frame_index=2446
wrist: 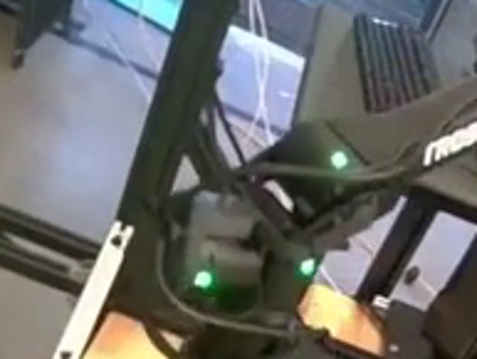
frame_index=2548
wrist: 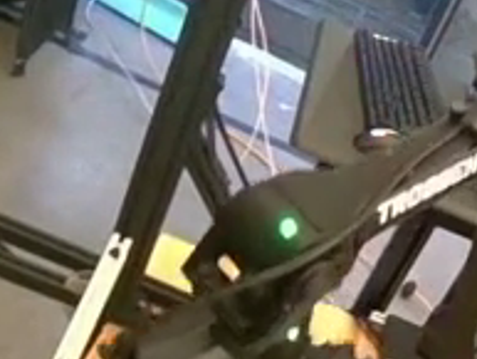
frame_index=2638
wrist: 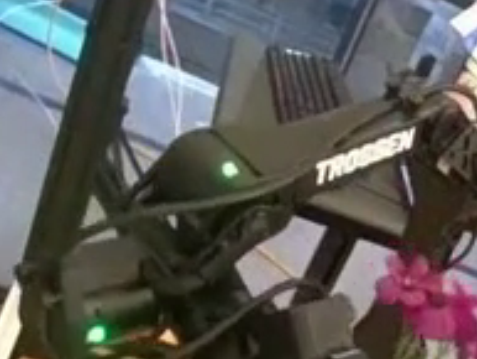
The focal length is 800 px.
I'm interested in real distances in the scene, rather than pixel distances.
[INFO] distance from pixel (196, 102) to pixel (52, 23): 64.8 centimetres.
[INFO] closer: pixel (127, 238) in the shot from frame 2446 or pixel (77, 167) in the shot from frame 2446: Pixel (127, 238) in the shot from frame 2446.
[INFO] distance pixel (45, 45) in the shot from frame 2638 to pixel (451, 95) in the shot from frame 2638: 313.5 centimetres.
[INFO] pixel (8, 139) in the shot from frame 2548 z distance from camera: 261.5 centimetres.
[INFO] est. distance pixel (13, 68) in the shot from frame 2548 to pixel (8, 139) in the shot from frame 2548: 47.8 centimetres.
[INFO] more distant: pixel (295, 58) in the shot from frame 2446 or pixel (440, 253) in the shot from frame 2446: Pixel (295, 58) in the shot from frame 2446.
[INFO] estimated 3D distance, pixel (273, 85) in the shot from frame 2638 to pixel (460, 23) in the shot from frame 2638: 40.9 centimetres.
